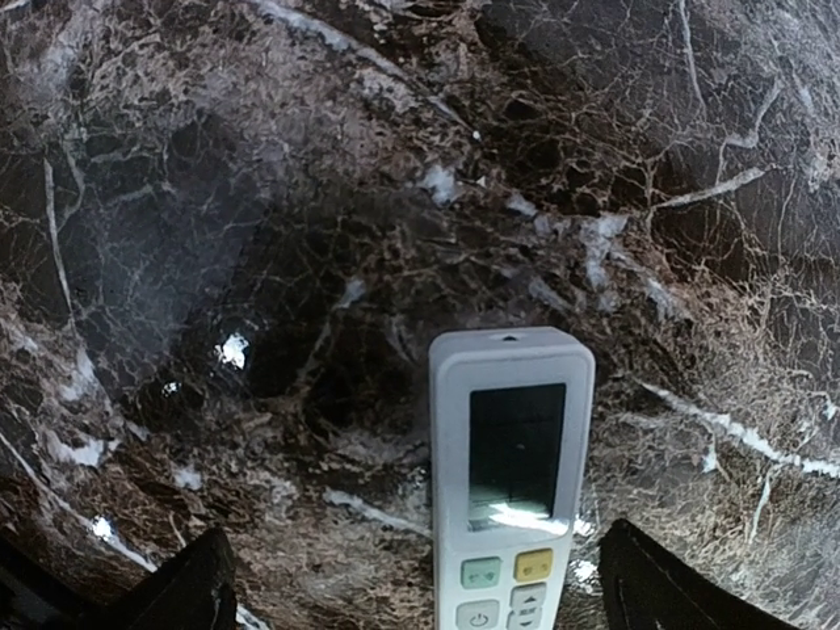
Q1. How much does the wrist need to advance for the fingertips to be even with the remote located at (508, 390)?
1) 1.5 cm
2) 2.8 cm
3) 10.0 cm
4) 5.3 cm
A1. 1)

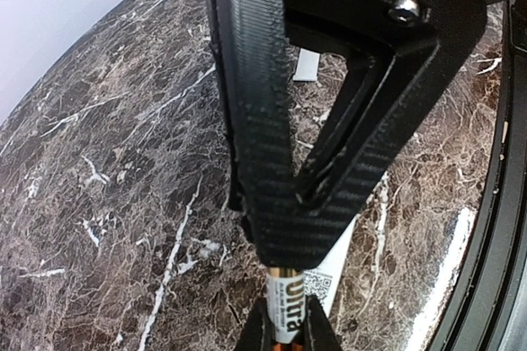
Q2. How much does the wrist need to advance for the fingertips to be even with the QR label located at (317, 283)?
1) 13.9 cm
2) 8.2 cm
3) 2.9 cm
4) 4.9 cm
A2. 2)

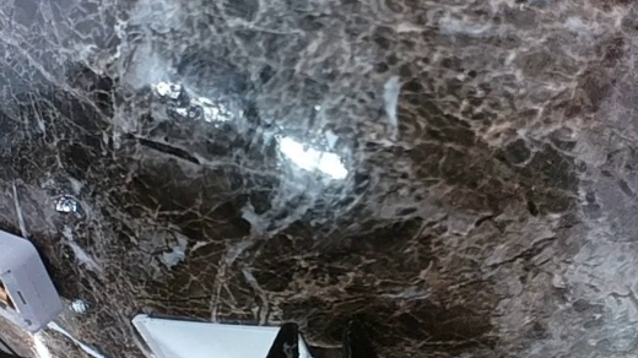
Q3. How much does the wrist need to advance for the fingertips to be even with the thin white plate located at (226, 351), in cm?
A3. 1.1 cm

